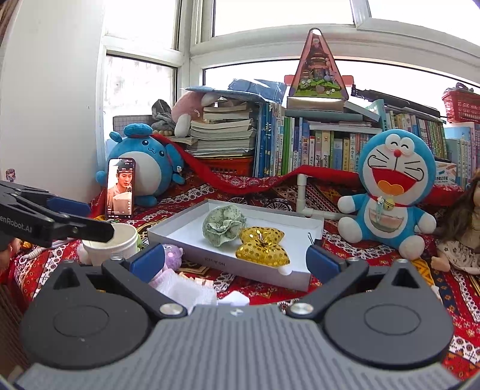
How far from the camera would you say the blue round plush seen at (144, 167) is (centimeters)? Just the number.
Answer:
58.0
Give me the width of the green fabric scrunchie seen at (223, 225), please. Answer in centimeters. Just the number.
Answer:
8.9
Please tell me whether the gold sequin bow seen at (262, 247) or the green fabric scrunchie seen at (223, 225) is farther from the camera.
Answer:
green fabric scrunchie
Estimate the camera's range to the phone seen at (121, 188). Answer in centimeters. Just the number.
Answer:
53.6
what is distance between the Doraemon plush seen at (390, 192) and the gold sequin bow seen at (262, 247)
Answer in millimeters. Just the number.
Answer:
264
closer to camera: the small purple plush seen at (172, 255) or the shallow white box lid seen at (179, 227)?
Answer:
small purple plush
